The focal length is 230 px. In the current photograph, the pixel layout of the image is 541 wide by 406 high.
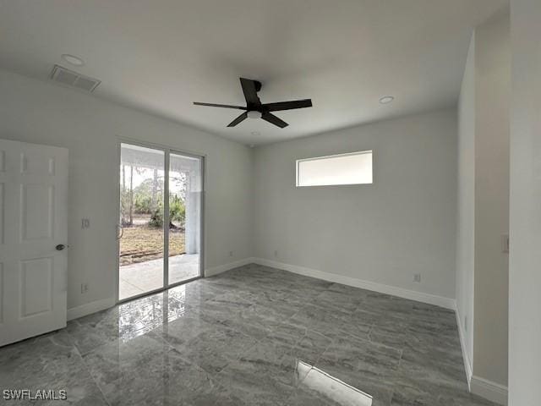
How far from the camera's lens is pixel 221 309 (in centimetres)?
314

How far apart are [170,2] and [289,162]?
3.56 m

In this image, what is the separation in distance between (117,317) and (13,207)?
1660 mm

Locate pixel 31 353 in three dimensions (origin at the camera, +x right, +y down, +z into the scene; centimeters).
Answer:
(-228, 144, 221)

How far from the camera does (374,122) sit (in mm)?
3854

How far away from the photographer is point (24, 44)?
6.64 ft

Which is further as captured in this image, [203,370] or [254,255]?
[254,255]

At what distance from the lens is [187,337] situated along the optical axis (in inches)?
99.0

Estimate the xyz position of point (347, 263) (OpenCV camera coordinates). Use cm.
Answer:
(139, 109, 416)

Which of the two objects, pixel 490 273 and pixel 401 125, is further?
pixel 401 125

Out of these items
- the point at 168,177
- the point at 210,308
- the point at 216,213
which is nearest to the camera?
the point at 210,308

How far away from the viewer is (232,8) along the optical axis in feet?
5.41

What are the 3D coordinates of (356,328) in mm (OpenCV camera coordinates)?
(1005, 1470, 2709)

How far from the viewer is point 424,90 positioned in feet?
9.09

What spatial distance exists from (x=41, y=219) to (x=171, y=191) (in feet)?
5.57

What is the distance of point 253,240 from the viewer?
5.55 m

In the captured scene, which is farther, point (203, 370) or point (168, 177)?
point (168, 177)

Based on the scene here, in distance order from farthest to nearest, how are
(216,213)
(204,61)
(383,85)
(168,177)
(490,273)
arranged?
(216,213), (168,177), (383,85), (204,61), (490,273)

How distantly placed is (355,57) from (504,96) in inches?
46.8

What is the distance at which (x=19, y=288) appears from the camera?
7.86 feet

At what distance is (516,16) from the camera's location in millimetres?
757

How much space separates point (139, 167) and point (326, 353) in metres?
3.55

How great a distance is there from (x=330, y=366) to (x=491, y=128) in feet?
7.64
